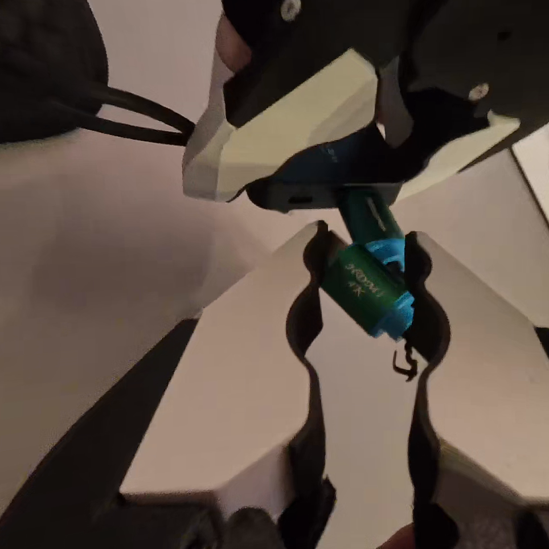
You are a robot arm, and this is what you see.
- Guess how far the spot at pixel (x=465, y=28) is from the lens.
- Roughly 9.8 cm
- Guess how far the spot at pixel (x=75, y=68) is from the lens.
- Roughly 22.3 cm
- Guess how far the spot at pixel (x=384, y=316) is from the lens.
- Roughly 13.7 cm
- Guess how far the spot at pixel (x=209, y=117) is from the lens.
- Roughly 14.7 cm
